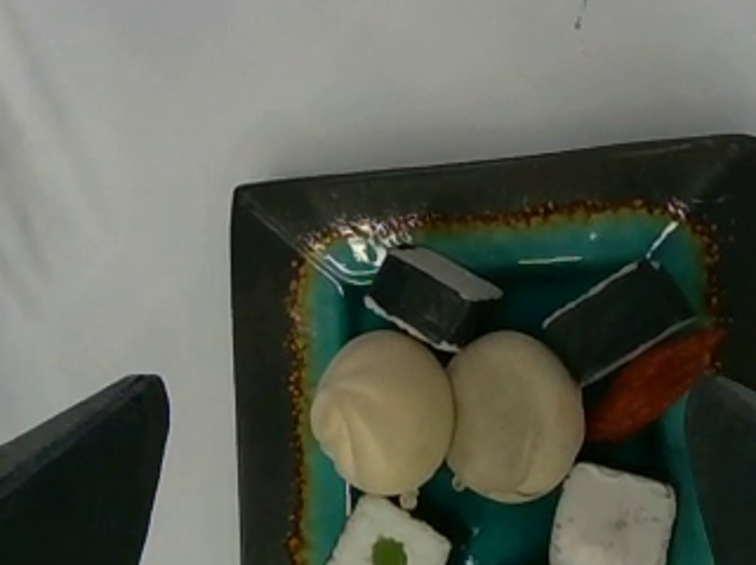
If the image were mirrored left to right before planning, on which side, right or left, would the white cube at (615, 519) appear?
=> Left
Poking the white cube at (615, 519) so it moves toward the image's vertical centre line: right or left side?
=> Right
Would the right arm have the shorter reach to the dark plate at (547, 224), if arms stood at the photo's left and right edges?
=> Yes
